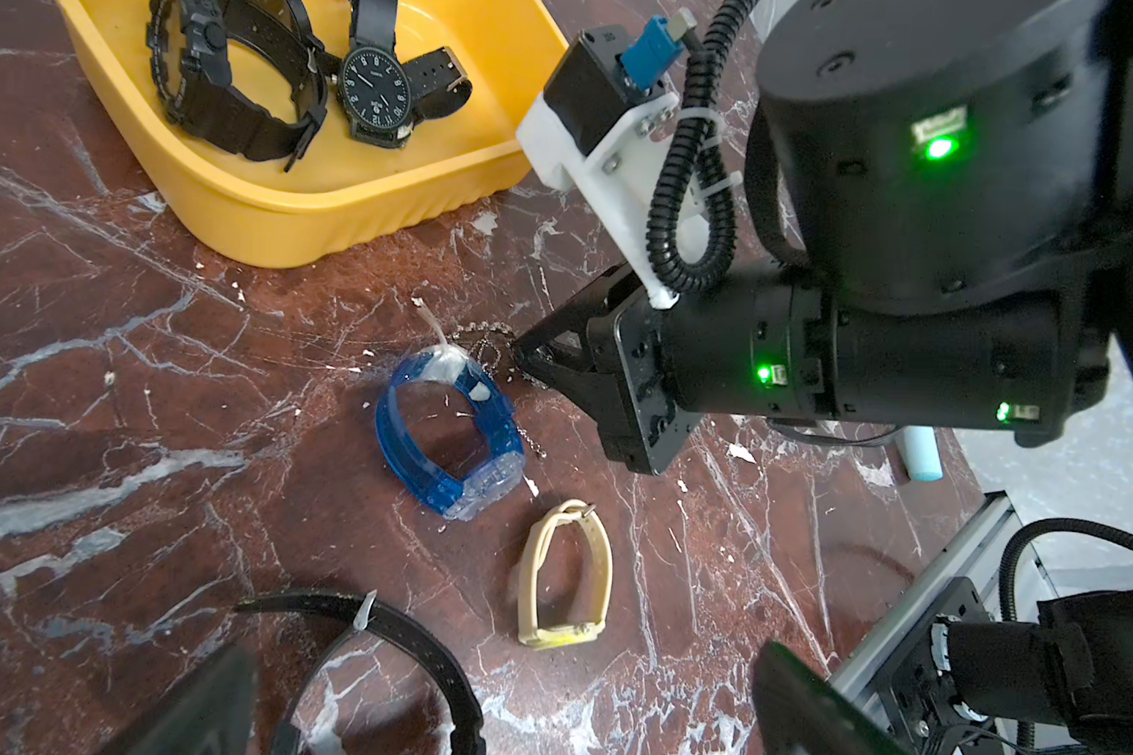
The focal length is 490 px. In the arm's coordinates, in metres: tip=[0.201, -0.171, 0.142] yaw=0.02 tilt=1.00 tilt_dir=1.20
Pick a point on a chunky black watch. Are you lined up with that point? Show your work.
Chunky black watch: at (204, 13)
Going straight down, the gripper lands at: (339, 650)
Gap right in the image: about -0.097 m
Gap up in the image: about 0.218 m
Image right, in the arm's axes = (cos(yaw), sin(yaw)) = (cos(0.02), sin(0.02)) = (1.000, 0.020)
Image up, in the arm's axes = (-sin(yaw), cos(yaw)) = (-0.020, 1.000)
Move = gap right * image right + gap up * image up = -0.097 * (1.000, 0.020) + 0.218 * (-0.020, 1.000) = (-0.101, 0.216) m
New position = tip + move = (0.201, -0.171) + (-0.101, 0.216) = (0.100, 0.045) m
Length of the move = sqrt((-0.101)^2 + 0.216^2) = 0.238 m
Lined up (within 0.02 m)? 0.238 >= 0.02, so no
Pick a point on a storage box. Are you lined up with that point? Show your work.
Storage box: at (268, 215)
Going straight down, the gripper lands at: (339, 650)
Gap right in the image: about -0.058 m
Gap up in the image: about 0.139 m
Image right, in the arm's axes = (cos(yaw), sin(yaw)) = (cos(0.02), sin(0.02)) = (1.000, 0.020)
Image up, in the arm's axes = (-sin(yaw), cos(yaw)) = (-0.020, 1.000)
Move = gap right * image right + gap up * image up = -0.058 * (1.000, 0.020) + 0.139 * (-0.020, 1.000) = (-0.061, 0.138) m
New position = tip + move = (0.201, -0.171) + (-0.061, 0.138) = (0.140, -0.033) m
Length of the move = sqrt((-0.061)^2 + 0.138^2) = 0.151 m
Lined up (within 0.02 m)? 0.151 >= 0.02, so no
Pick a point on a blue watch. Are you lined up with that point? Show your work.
Blue watch: at (458, 499)
Going straight down, the gripper lands at: (339, 650)
Gap right in the image: about 0.035 m
Gap up in the image: about 0.054 m
Image right, in the arm's axes = (cos(yaw), sin(yaw)) = (cos(0.02), sin(0.02)) = (1.000, 0.020)
Image up, in the arm's axes = (-sin(yaw), cos(yaw)) = (-0.020, 1.000)
Move = gap right * image right + gap up * image up = 0.035 * (1.000, 0.020) + 0.054 * (-0.020, 1.000) = (0.034, 0.055) m
New position = tip + move = (0.201, -0.171) + (0.034, 0.055) = (0.235, -0.116) m
Length of the move = sqrt(0.034^2 + 0.055^2) = 0.065 m
Lined up (within 0.02 m)? 0.065 >= 0.02, so no
